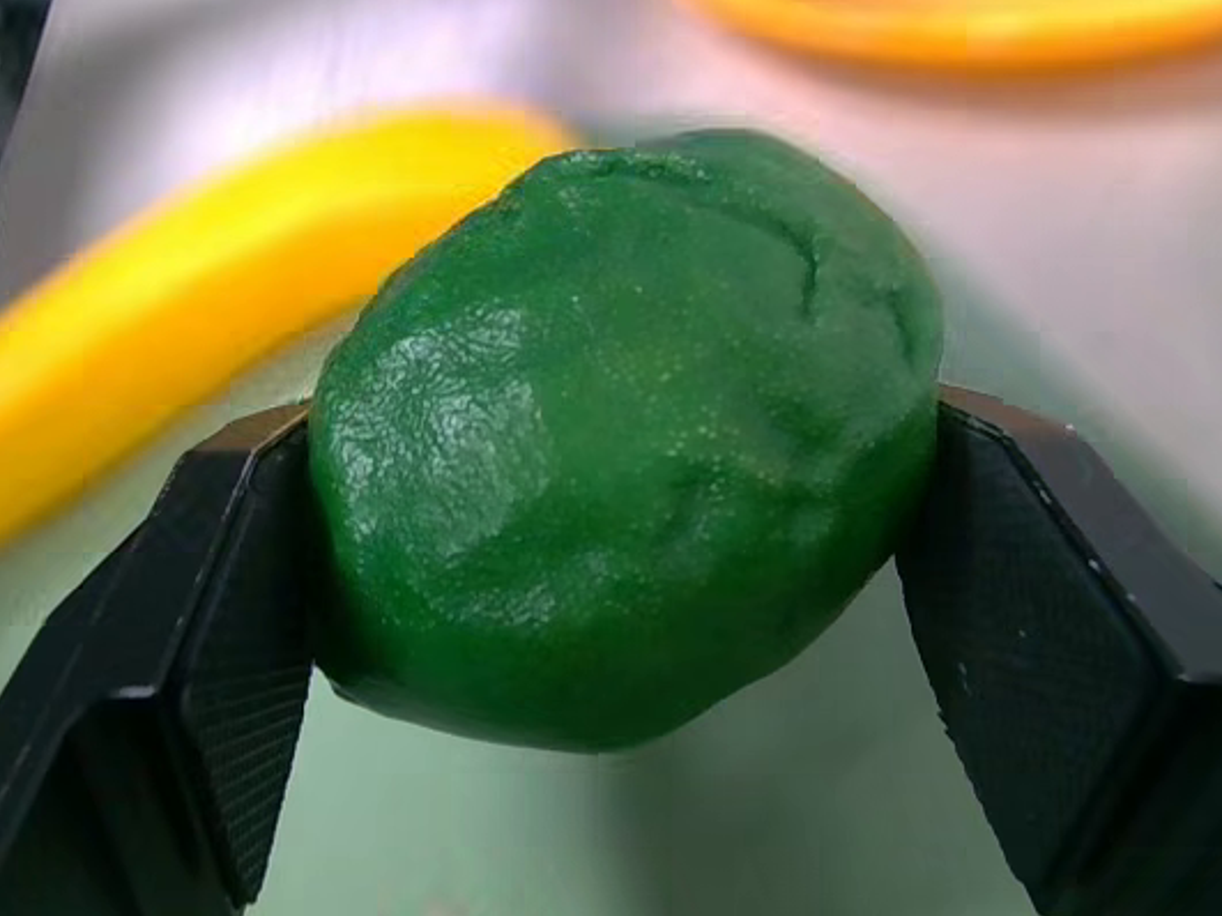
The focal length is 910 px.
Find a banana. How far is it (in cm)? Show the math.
Location: (139, 332)
Edge pixels: (115, 236), (220, 389)
Size in pixels = √((220 − 115)² + (389 − 236)²) = 186 px
Actual size ≈ 3.4 cm
Distance = focal length × actual size / size in pixels = 910 × 3.4 / 186 = 16.6 cm
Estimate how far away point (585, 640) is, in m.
0.066
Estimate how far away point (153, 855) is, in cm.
6.2
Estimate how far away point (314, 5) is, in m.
0.301
